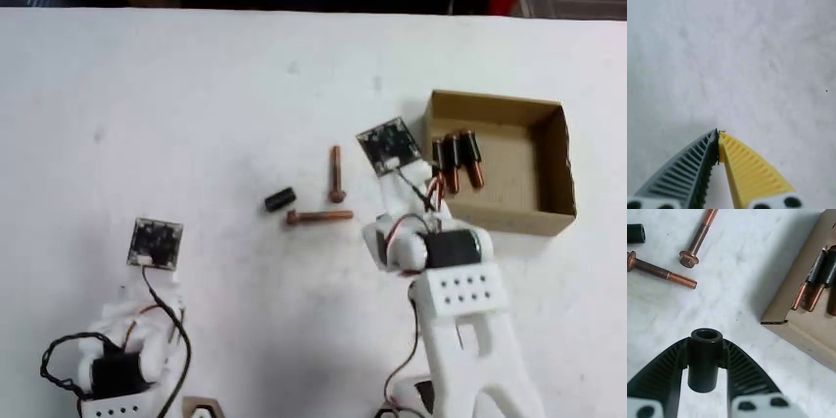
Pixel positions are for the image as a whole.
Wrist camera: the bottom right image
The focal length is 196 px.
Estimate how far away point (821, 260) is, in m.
0.192
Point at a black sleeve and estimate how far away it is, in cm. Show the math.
Position in the image: (703, 359)
Endpoints: (706, 328), (706, 392)
Apparent span = 392 − 328 = 64 px
Physical span ≈ 4.1 cm
Distance = focal length × physical span / apparent span = 196 × 4.1 / 64 = 12.6 cm
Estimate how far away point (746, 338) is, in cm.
20.2
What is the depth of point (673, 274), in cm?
18.6
